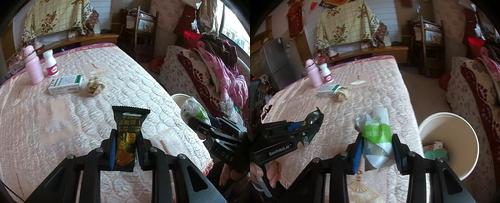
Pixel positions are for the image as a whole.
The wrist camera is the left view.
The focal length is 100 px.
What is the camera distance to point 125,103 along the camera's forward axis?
0.241 meters

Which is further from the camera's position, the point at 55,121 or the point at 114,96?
the point at 114,96

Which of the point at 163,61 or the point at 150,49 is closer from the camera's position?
the point at 163,61

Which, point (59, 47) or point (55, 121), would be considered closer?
point (55, 121)

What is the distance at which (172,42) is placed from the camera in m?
1.194

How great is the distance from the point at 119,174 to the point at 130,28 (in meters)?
1.581

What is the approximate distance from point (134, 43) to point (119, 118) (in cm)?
135.2

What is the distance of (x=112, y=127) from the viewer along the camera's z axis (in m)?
0.196

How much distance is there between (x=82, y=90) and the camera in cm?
25.6

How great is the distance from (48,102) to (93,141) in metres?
0.188

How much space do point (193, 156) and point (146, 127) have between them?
144 mm

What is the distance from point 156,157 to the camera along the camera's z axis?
0.220ft

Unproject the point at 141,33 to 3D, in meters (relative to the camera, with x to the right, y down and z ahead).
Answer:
(0.236, -1.051, 1.062)

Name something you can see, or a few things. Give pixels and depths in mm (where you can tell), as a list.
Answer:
- crumpled paper ball (94, 88): 221 mm
- wooden chair (140, 31): 1031 mm
- white pill bottle (51, 64): 259 mm
- dark green biscuit wrapper (130, 123): 103 mm
- pink bottle (33, 65)
- pink quilted table (47, 117): 187 mm

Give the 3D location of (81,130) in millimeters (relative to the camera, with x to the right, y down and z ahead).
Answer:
(-93, 48, 184)

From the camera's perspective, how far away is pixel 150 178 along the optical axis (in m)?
0.135

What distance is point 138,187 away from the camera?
124mm

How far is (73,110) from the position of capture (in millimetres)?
212
